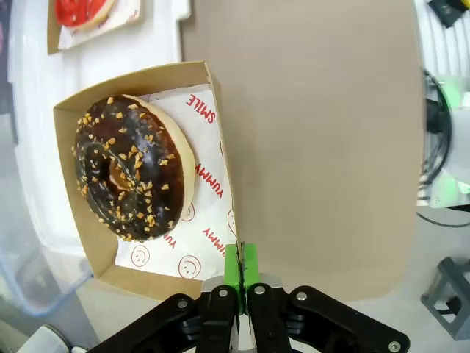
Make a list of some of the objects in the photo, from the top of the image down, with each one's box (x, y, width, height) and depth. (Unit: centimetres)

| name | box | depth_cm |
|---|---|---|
| white plastic tray | [9, 0, 181, 255] | 29.3 |
| clear plastic container | [0, 0, 190, 316] | 29.2 |

